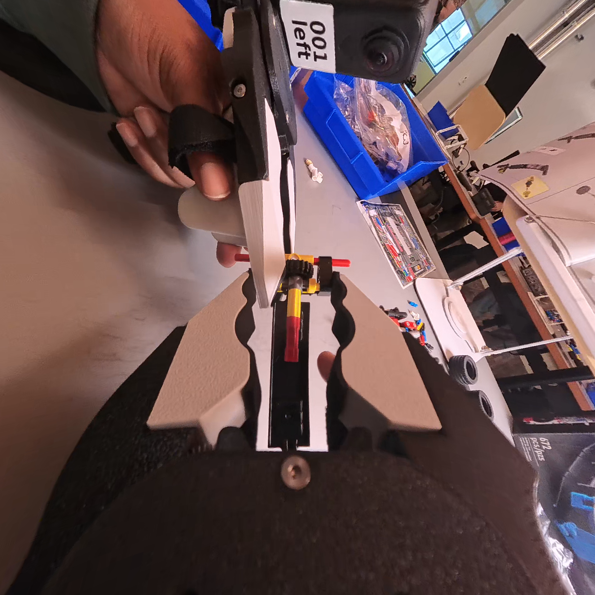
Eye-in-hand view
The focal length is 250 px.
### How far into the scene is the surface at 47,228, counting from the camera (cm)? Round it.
14 cm

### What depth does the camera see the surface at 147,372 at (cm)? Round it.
7 cm

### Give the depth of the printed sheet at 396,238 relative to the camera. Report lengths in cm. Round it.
46 cm

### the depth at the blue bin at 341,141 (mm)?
391 mm

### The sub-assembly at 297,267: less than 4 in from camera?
no

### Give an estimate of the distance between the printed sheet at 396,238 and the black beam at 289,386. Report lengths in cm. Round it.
41 cm

